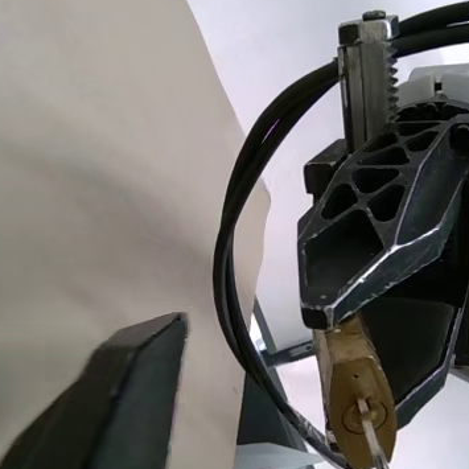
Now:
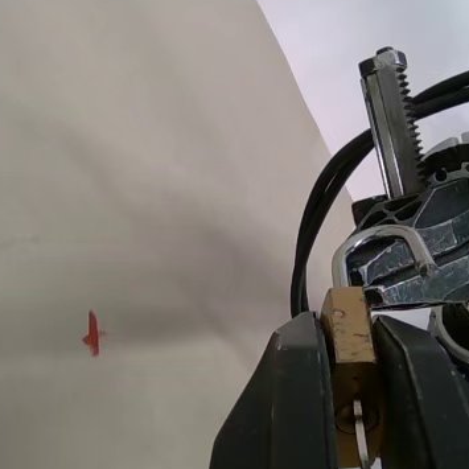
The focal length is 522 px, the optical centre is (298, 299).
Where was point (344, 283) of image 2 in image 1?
moved
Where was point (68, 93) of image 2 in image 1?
out of view
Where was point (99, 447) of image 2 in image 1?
out of view
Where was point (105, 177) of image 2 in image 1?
out of view
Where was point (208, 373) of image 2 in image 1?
hidden
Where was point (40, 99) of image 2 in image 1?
out of view
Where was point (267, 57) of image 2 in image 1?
[175, 30]
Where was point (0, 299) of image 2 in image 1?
out of view
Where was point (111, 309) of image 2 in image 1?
out of view
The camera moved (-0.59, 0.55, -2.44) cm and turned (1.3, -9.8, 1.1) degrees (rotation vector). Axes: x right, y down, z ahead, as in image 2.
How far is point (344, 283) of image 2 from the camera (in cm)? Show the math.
In image 1: it moved, so can't triangulate
Depth by eye ≈ 11.7 cm
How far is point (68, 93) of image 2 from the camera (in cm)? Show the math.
In image 1: out of view, so can't triangulate
Depth by eye ≈ 22.1 cm
